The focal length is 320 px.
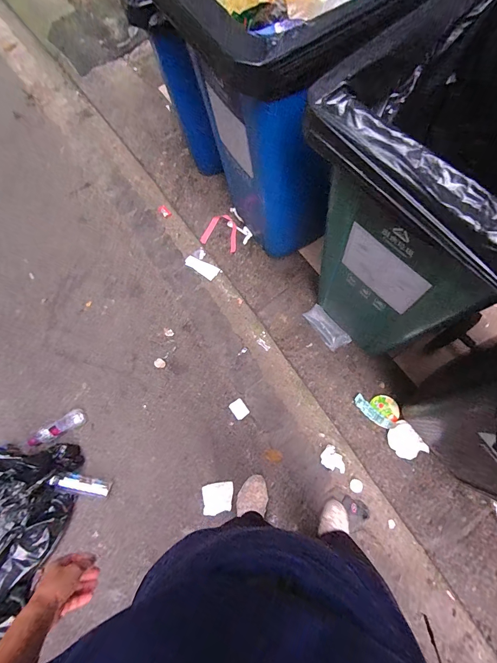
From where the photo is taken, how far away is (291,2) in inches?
21.88

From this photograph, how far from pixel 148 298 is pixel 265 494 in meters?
0.876

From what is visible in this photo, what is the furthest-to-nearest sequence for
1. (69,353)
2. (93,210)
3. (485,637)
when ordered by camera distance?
(93,210)
(69,353)
(485,637)

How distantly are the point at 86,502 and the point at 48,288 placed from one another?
88.2 cm

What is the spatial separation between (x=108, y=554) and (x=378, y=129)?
4.348 ft

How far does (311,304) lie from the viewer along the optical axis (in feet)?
4.038

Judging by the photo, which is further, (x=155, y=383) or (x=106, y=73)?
(x=106, y=73)

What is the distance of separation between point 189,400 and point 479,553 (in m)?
1.022

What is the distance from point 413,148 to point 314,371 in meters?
0.866

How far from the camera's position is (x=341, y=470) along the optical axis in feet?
3.691

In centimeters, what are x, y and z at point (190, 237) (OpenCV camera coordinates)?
(-26.0, -42.8, 144.1)

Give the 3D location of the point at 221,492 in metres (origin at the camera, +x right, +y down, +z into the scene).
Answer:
(-0.091, 0.542, 1.116)

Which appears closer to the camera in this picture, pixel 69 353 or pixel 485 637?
pixel 485 637

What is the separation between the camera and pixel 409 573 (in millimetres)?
1023

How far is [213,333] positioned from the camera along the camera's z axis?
1.302 metres

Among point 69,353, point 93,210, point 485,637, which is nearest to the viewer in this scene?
point 485,637

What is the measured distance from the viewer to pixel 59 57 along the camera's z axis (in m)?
1.766

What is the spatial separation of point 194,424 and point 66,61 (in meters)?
2.143

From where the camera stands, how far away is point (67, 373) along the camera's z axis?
129.7 cm

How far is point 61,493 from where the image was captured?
1.077 m

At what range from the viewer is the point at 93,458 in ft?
3.831

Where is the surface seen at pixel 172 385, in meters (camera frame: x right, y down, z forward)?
(-0.291, 0.207, 1.253)

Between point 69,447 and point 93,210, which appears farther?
point 93,210
